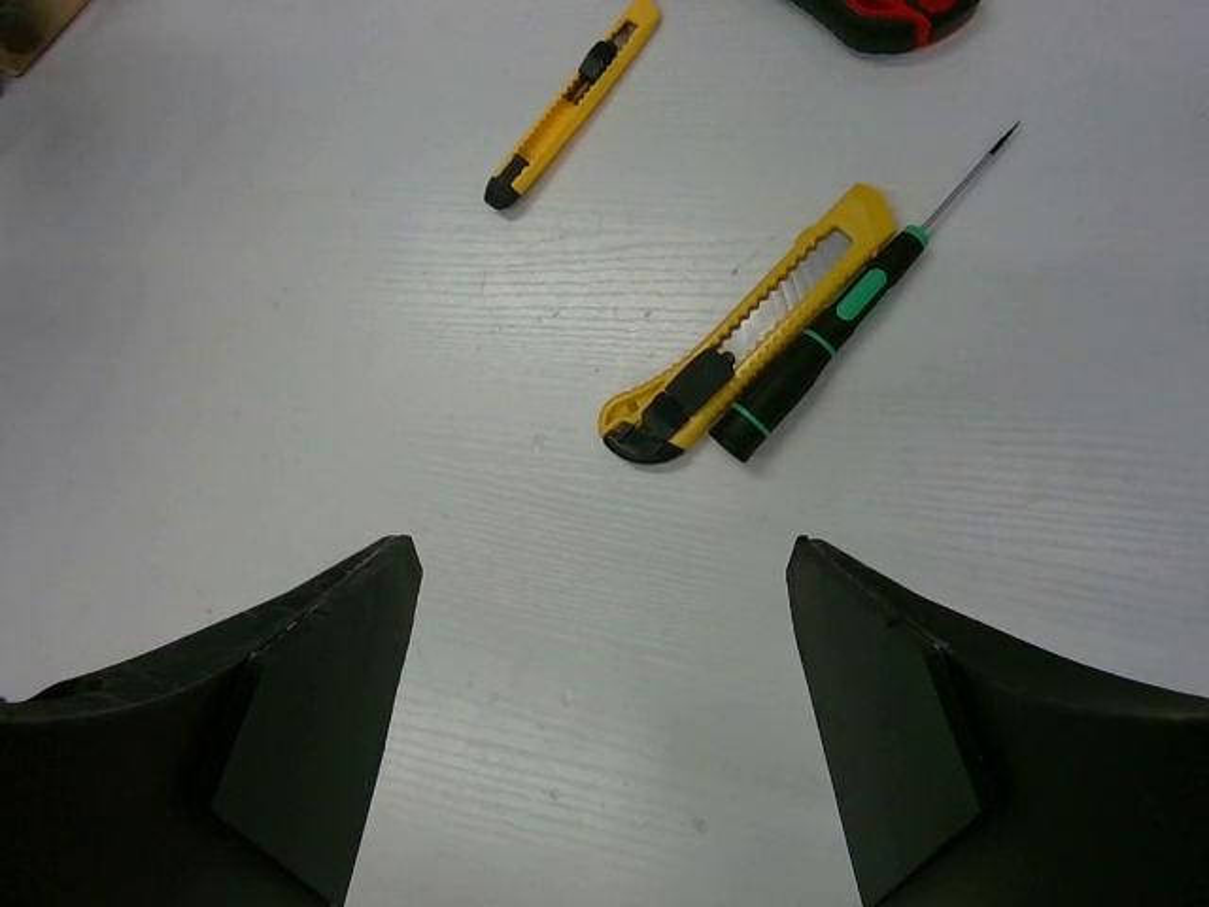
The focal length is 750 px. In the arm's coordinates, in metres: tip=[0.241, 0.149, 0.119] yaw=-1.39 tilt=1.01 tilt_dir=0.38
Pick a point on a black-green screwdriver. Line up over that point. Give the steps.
Black-green screwdriver: at (752, 416)
Going straight down, the gripper lands at: (703, 551)
Offset right in the image ≈ 0.020 m
Offset up in the image ≈ 0.044 m
Image right, in the arm's axes = (cos(yaw), sin(yaw)) = (cos(-1.39), sin(-1.39)) = (0.180, -0.984)
Image up, in the arm's axes = (-sin(yaw), cos(yaw)) = (0.984, 0.180)
Move = offset right × image right + offset up × image up = 0.020 × (0.180, -0.984) + 0.044 × (0.984, 0.180) = (0.047, -0.012) m
Goal = tip + move = (0.241, 0.149) + (0.047, -0.012) = (0.288, 0.137) m
Distance to move = √(0.047² + (-0.012)²) = 0.049 m
Lined up already (within 0.02 m)? 0.049 ≥ 0.02, so no
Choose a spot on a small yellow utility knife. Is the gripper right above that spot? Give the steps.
Small yellow utility knife: at (607, 61)
Going straight down, the gripper lands at: (703, 551)
Offset right in the image ≈ -0.032 m
Offset up in the image ≈ 0.189 m
Image right, in the arm's axes = (cos(yaw), sin(yaw)) = (cos(-1.39), sin(-1.39)) = (0.180, -0.984)
Image up, in the arm's axes = (-sin(yaw), cos(yaw)) = (0.984, 0.180)
Move = offset right × image right + offset up × image up = -0.032 × (0.180, -0.984) + 0.189 × (0.984, 0.180) = (0.180, 0.066) m
Goal = tip + move = (0.241, 0.149) + (0.180, 0.066) = (0.421, 0.215) m
Distance to move = √(0.180² + 0.066²) = 0.192 m
Lined up (within 0.02 m)? 0.192 ≥ 0.02, so no
